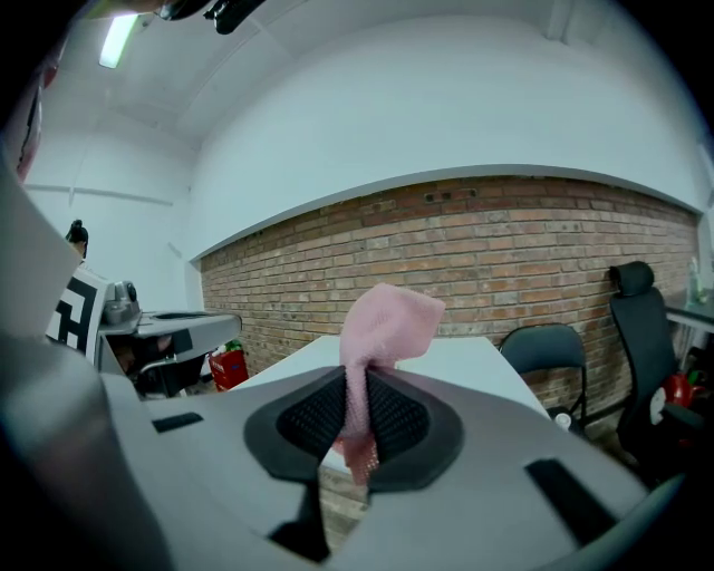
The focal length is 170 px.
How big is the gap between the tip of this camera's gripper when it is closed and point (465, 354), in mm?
592

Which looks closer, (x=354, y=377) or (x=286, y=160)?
(x=354, y=377)

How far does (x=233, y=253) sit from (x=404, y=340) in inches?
62.31

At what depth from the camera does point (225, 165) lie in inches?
42.75

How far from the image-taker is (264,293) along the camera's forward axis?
1087 millimetres

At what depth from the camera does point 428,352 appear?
1.867 ft

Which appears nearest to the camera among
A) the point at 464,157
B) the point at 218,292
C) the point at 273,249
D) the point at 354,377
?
the point at 354,377

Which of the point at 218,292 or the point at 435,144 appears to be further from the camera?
the point at 218,292

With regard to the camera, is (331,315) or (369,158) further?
(331,315)

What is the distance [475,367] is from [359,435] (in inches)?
19.99

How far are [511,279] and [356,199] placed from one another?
80.6cm

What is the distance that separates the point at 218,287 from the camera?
4.522 feet

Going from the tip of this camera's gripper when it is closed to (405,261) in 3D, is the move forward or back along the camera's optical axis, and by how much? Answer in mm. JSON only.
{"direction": "forward", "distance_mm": 623}

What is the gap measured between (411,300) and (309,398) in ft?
0.30

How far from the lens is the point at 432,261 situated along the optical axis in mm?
685

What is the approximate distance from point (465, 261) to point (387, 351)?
699 millimetres

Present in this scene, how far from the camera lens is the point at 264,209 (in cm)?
86.4

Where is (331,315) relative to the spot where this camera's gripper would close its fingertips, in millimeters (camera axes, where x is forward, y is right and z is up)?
(777, -123, -126)

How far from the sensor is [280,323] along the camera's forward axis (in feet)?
3.41

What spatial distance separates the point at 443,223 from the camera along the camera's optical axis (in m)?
0.66

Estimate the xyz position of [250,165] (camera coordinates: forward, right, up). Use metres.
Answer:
(0.931, -0.746, 0.821)

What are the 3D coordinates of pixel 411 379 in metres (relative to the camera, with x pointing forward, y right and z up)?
(0.083, 0.030, -0.054)

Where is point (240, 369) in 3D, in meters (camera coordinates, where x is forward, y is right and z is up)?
(1.208, -1.018, -0.776)

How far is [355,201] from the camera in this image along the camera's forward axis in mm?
805

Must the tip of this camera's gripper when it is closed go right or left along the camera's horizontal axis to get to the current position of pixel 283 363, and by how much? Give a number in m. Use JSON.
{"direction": "left", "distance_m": 0.272}

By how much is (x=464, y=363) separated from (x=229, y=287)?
1.70 meters

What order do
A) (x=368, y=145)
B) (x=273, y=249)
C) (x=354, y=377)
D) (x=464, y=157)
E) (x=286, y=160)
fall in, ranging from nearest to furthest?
(x=354, y=377) → (x=464, y=157) → (x=368, y=145) → (x=286, y=160) → (x=273, y=249)
